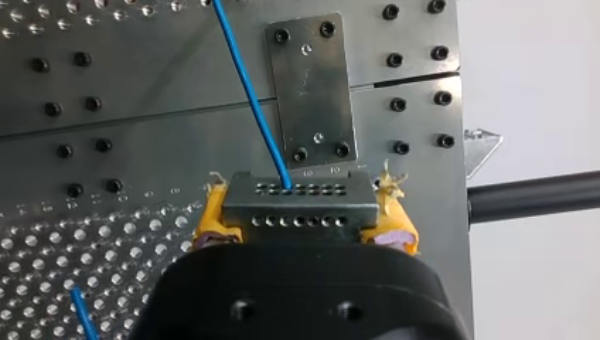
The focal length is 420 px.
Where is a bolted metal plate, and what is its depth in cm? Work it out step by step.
Position in the image: (307, 53)
Endpoints: (277, 96), (349, 86)
Span in the image = √((349 − 277)² + (96 − 86)²) = 73 px
Physical span ≈ 5.0 cm
Depth = focal length × physical span ÷ span in the image = 420 × 5.0 ÷ 73 = 28.8 cm
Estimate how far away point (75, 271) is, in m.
0.338
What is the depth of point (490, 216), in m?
0.344
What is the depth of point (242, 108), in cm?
30.2
